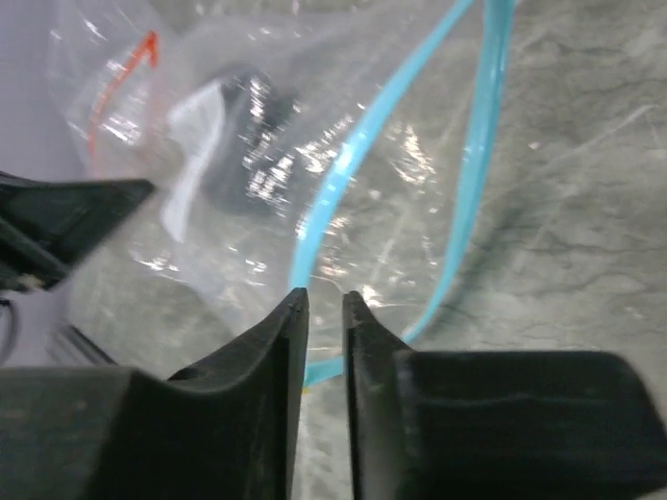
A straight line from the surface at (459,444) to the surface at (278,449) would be 5.4 cm long.
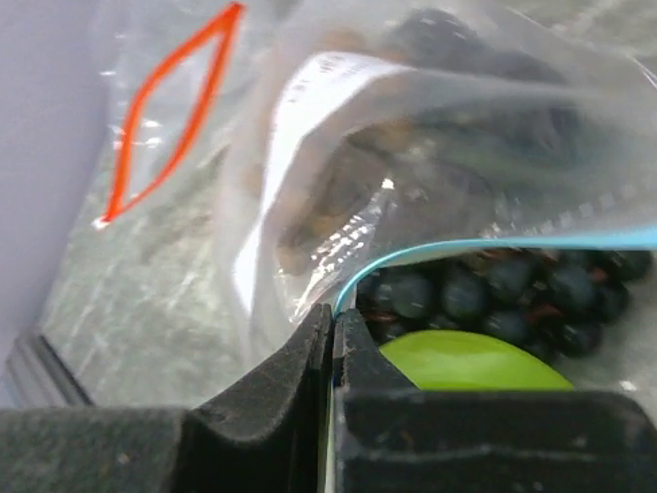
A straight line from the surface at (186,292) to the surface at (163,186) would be 11.2 cm long.
